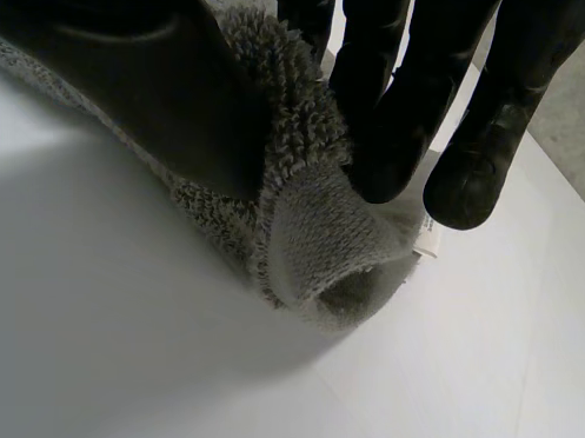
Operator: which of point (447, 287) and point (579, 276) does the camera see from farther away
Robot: Point (579, 276)
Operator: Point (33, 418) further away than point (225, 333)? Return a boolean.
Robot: False
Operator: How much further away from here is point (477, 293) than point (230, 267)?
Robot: 94mm
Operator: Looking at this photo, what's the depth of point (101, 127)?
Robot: 146mm
